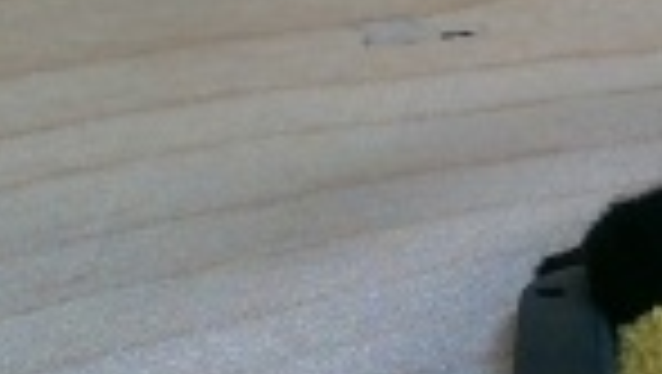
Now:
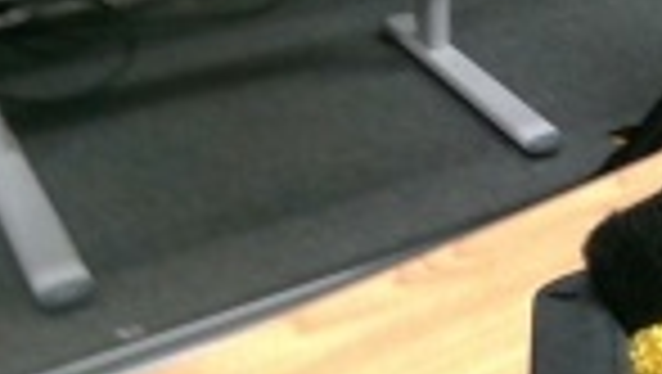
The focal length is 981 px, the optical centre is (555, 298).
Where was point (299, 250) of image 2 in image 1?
out of view
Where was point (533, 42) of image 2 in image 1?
out of view
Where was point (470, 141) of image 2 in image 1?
out of view
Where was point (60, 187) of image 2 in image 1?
out of view
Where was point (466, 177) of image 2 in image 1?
out of view
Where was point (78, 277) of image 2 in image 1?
out of view
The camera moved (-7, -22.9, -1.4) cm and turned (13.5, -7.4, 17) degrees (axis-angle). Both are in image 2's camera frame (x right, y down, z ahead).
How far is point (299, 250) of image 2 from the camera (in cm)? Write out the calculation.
Match in image 1: out of view, so can't triangulate
Estimated depth ≈ 136.2 cm
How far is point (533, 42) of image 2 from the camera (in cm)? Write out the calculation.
Match in image 1: out of view, so can't triangulate
Estimated depth ≈ 188.1 cm
